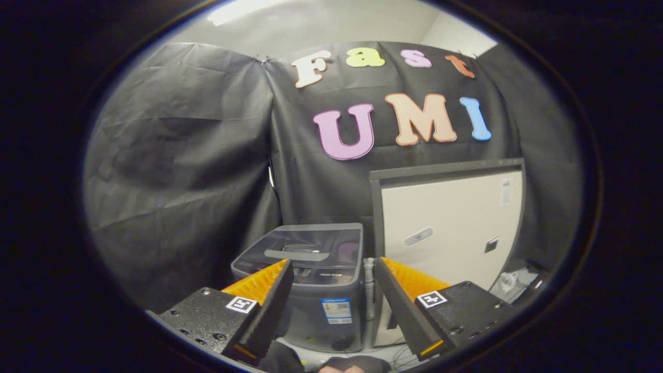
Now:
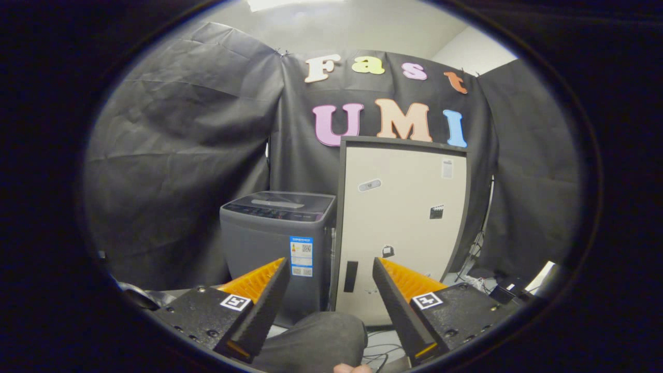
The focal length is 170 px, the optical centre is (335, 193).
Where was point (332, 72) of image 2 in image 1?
[326, 71]
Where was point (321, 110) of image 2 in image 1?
[323, 117]
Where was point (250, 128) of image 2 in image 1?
[245, 155]
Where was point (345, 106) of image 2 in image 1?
[351, 110]
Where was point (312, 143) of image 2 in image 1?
[320, 159]
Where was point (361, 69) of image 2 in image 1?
[358, 63]
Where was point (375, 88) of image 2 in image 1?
[380, 82]
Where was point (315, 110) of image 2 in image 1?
[316, 119]
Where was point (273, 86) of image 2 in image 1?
[260, 99]
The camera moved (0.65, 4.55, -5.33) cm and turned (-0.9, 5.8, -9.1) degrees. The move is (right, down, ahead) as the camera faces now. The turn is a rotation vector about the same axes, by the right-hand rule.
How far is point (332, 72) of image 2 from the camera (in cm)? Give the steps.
Same point in image 1: (326, 71)
Lens distortion: too large to triangulate
Estimated depth: about 35.6 cm
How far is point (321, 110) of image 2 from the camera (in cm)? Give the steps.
Same point in image 1: (323, 117)
Lens distortion: too large to triangulate
Estimated depth: about 38.1 cm
